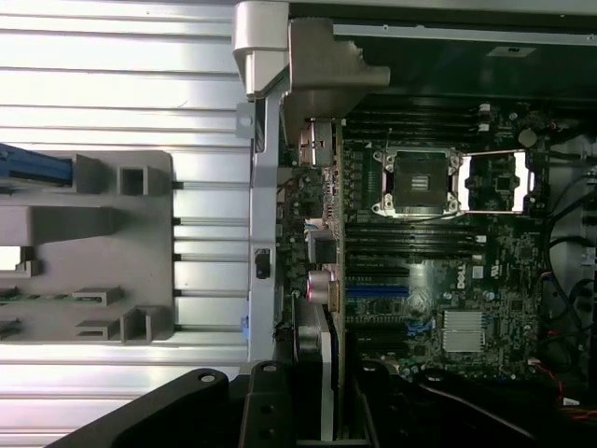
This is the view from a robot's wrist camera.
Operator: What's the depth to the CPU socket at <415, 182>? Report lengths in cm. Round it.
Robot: Approx. 39 centimetres.
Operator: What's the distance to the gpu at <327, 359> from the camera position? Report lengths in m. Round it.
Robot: Approx. 0.11 metres.
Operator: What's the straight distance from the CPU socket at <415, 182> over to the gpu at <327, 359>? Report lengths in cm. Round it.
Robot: Approx. 31 centimetres.
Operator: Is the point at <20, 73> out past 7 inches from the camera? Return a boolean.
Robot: True
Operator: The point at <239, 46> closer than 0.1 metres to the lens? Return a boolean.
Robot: False
